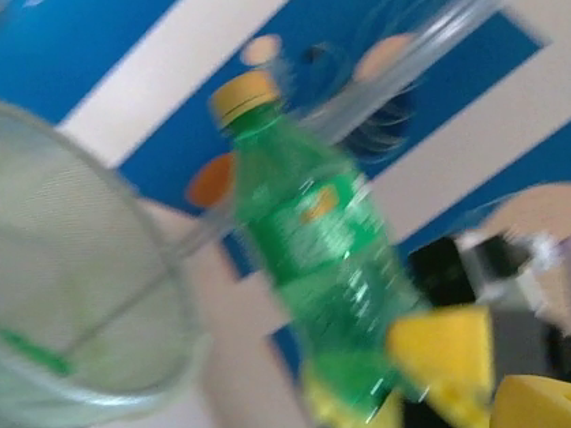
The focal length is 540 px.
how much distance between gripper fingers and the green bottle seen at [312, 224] 13.7 cm.
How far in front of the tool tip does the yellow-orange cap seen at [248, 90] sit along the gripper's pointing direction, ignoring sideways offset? 17.5 cm.
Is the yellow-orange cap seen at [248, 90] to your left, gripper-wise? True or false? False.
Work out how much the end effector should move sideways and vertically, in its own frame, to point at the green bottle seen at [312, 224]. 3.9 cm right and 3.1 cm down.
